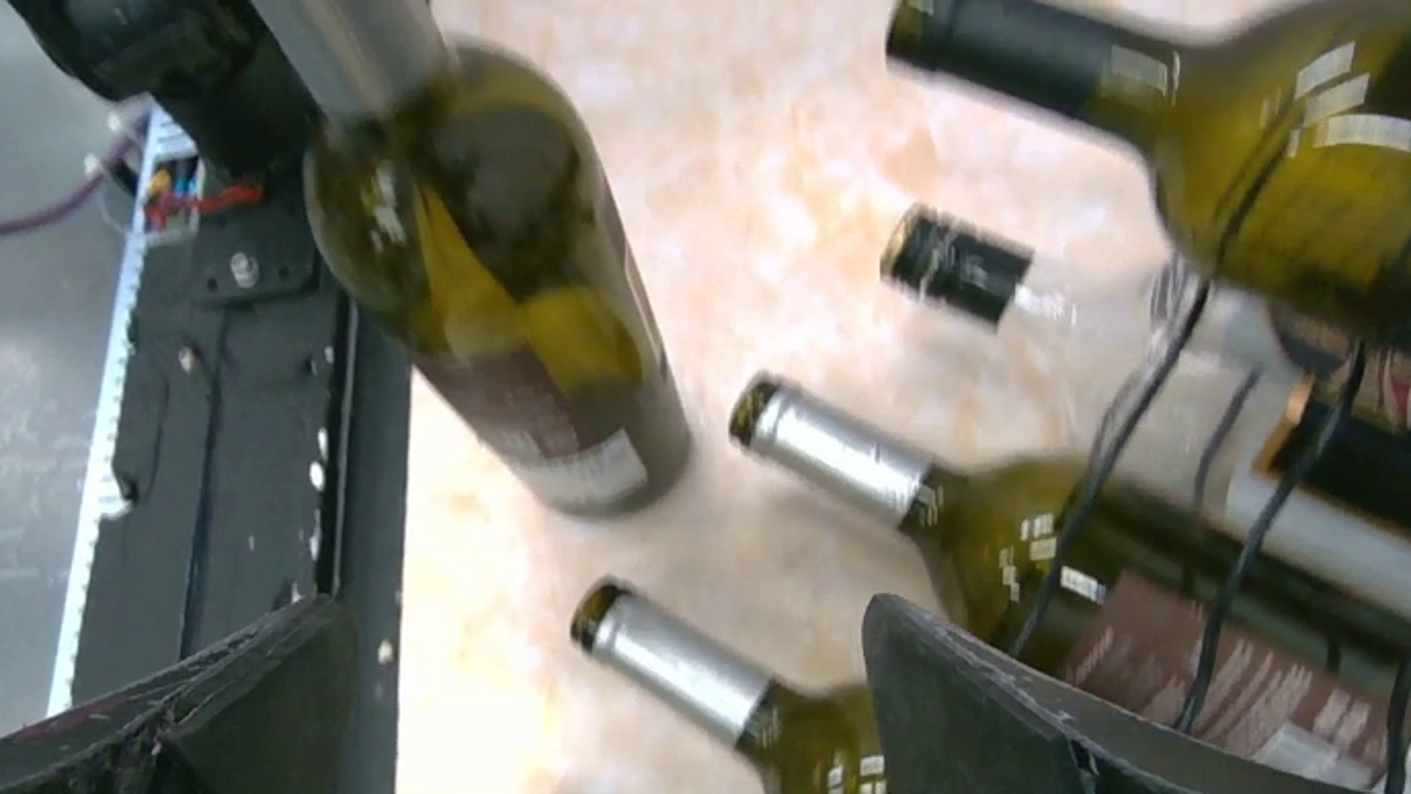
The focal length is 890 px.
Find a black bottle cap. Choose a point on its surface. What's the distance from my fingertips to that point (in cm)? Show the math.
Where the fingertips would meet: at (602, 621), depth ≈ 14.9 cm
Black bottle cap: at (948, 261), depth ≈ 31.7 cm
Forward = object depth − fingertip depth = 31.7 − 14.9 = 16.8 cm
Right of the fingertips ≈ 11.9 cm
Down from the fingertips ≈ -10.5 cm
Distance = √(forward² + right² + down²) = √(16.8² + 11.9² + (-10.5)²) = 23.1 cm
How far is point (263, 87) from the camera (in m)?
0.426
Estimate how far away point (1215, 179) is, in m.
0.214
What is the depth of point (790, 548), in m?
0.361
